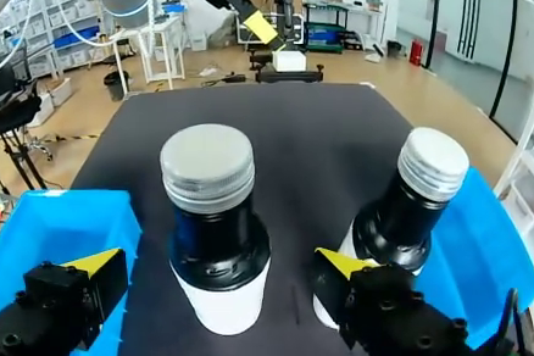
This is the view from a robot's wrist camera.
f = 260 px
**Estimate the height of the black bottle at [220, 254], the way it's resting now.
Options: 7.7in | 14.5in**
7.7in

